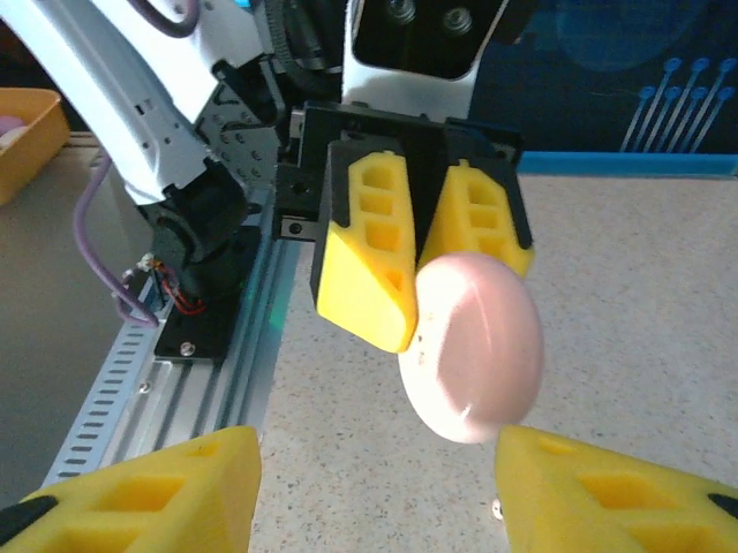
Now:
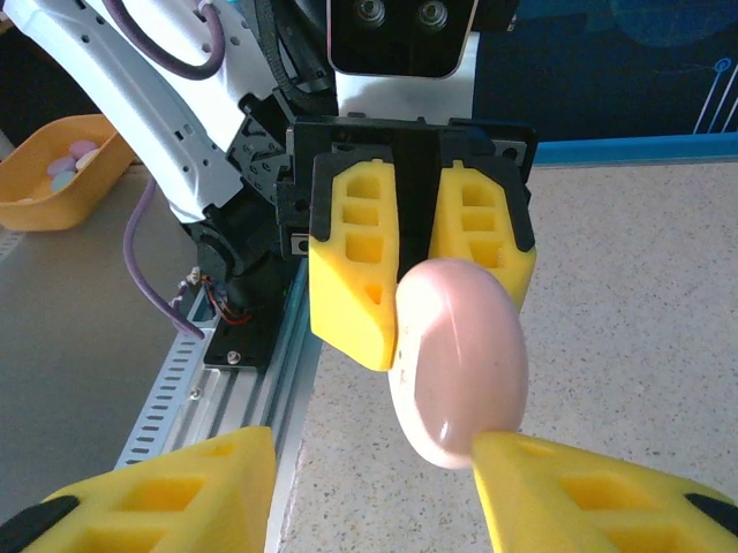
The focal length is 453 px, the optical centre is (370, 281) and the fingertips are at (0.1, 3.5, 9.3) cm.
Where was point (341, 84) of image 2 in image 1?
[349, 73]
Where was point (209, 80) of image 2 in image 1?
[183, 40]
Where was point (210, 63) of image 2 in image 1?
[187, 22]
